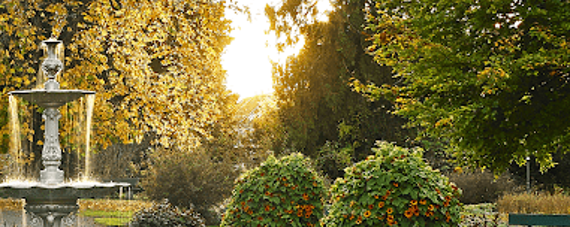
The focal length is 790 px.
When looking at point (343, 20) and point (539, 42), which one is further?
point (343, 20)

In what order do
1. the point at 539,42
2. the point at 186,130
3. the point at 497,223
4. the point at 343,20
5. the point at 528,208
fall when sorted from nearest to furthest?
the point at 497,223
the point at 539,42
the point at 186,130
the point at 528,208
the point at 343,20

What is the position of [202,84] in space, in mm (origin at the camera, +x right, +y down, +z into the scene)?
(-1927, -684, 18752)

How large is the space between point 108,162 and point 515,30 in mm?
23927

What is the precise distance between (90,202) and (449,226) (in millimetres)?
22976

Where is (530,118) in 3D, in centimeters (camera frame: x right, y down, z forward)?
(413, 9, 1316)

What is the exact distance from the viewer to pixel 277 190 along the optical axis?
8.58m

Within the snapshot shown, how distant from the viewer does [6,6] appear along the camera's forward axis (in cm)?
1466

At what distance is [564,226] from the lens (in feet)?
32.2

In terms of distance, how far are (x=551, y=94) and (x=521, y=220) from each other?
3.93 metres

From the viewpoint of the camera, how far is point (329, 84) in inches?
969

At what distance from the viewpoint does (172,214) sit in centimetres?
951

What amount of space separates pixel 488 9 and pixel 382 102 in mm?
12457

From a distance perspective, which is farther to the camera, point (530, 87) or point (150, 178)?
point (150, 178)

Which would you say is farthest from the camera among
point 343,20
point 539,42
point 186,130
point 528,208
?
point 343,20

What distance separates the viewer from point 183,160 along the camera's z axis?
19.3 meters

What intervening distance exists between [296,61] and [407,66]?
36.3ft

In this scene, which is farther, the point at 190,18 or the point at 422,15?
the point at 190,18

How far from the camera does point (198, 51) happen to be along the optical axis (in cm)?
1825

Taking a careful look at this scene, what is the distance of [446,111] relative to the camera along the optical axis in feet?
43.6

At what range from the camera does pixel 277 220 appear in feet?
27.9

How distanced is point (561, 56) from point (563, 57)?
0.11ft

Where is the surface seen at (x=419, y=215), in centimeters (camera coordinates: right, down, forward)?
(94, 71, 546)
